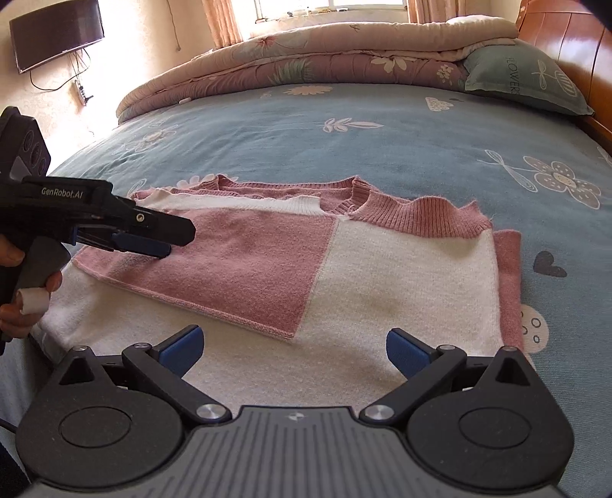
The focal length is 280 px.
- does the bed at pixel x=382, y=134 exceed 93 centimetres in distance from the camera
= No
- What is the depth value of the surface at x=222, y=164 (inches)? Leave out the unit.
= 17
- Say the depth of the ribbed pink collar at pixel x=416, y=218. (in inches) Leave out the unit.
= 9
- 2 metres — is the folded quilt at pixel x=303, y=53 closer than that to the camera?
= Yes
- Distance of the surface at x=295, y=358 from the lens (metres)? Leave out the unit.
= 0.16
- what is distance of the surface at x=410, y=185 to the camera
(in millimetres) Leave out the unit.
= 300
